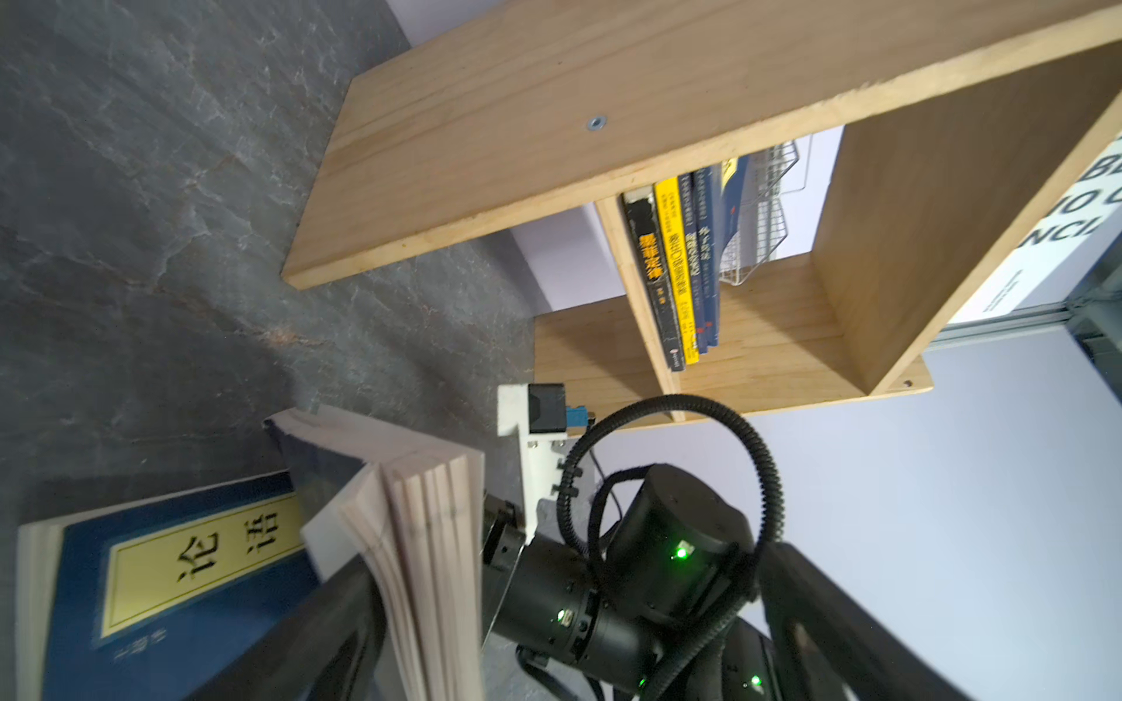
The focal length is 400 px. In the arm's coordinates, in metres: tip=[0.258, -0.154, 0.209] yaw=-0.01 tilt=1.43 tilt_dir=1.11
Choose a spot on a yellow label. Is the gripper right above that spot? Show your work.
Yellow label: pixel (169, 565)
Going straight down, the gripper lands at: (43, 608)
Error right in the picture: about 0.023 m
Error up in the picture: about 0.015 m
Picture right, in the arm's axes = (cos(yaw), sin(yaw)) = (cos(-0.01), sin(-0.01)) = (1.000, -0.010)
Picture up, in the arm's axes = (-sin(yaw), cos(yaw)) = (0.010, 1.000)
Move = error right * picture right + error up * picture up = 0.023 * (1.000, -0.010) + 0.015 * (0.010, 1.000) = (0.023, 0.015) m
Goal = tip + move = (0.258, -0.154) + (0.023, 0.015) = (0.281, -0.139) m
Length of the move = sqrt(0.023^2 + 0.015^2) = 0.027 m
Lined up (within 0.02 m)? 0.027 >= 0.02, so no
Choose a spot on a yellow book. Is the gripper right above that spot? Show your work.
Yellow book: pixel (668, 198)
Going straight down, the gripper lands at: (43, 608)
Error right in the picture: about 0.031 m
Error up in the picture: about 0.162 m
Picture right, in the arm's axes = (cos(yaw), sin(yaw)) = (cos(-0.01), sin(-0.01)) = (1.000, -0.010)
Picture up, in the arm's axes = (-sin(yaw), cos(yaw)) = (0.010, 1.000)
Move = error right * picture right + error up * picture up = 0.031 * (1.000, -0.010) + 0.162 * (0.010, 1.000) = (0.033, 0.162) m
Goal = tip + move = (0.258, -0.154) + (0.033, 0.162) = (0.291, 0.008) m
Length of the move = sqrt(0.033^2 + 0.162^2) = 0.165 m
Lined up (within 0.02 m)? 0.165 >= 0.02, so no
